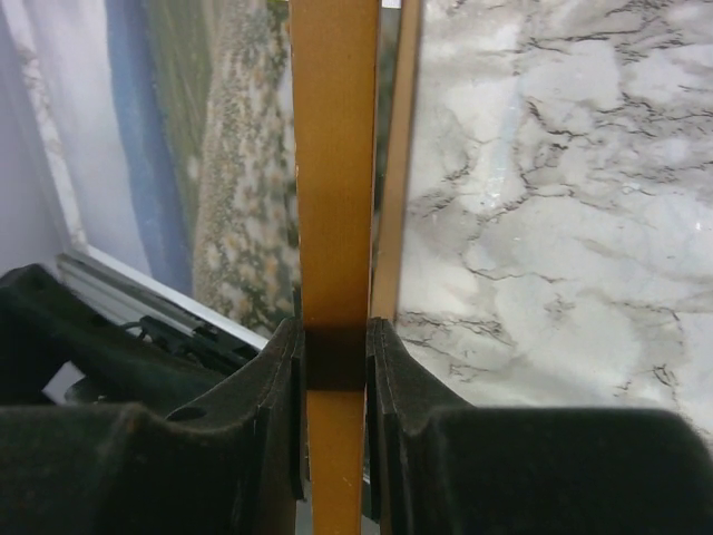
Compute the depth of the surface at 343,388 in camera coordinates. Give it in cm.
14.0cm.

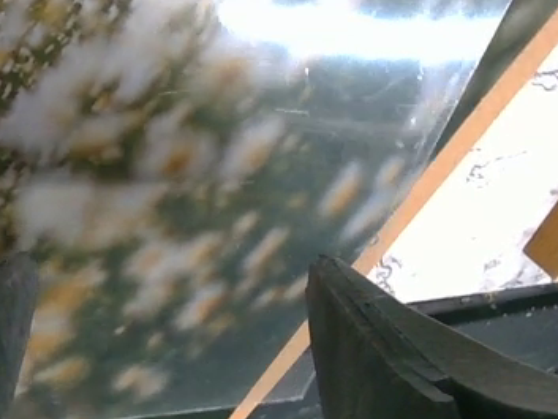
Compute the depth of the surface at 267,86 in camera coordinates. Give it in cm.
15.4cm.

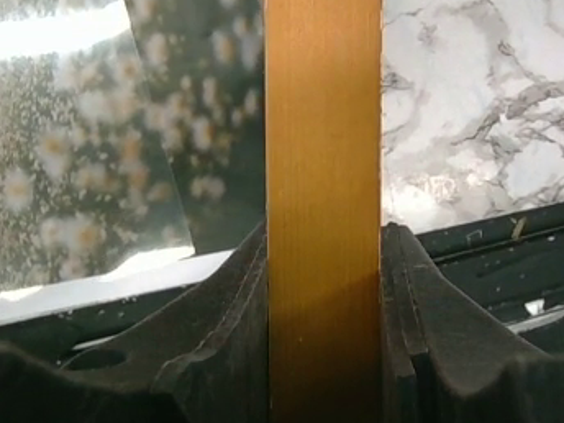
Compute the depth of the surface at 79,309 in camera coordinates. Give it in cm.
43.8cm.

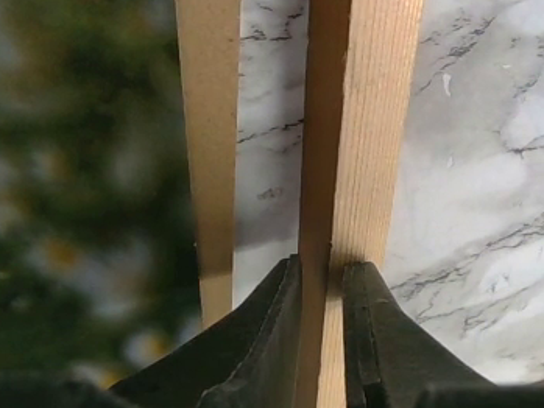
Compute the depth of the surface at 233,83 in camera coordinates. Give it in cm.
12.3cm.

